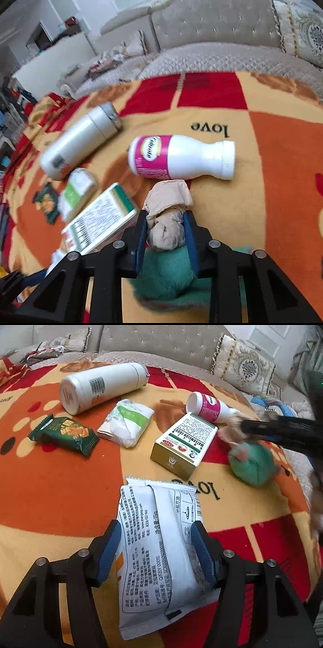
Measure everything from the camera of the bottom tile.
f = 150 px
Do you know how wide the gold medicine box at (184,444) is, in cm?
5.0
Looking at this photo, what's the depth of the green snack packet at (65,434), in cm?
14.0
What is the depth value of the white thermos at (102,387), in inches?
6.8
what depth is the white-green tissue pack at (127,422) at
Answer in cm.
16.8
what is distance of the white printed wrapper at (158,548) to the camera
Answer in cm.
10.5
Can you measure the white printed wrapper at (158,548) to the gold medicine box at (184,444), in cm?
10.9
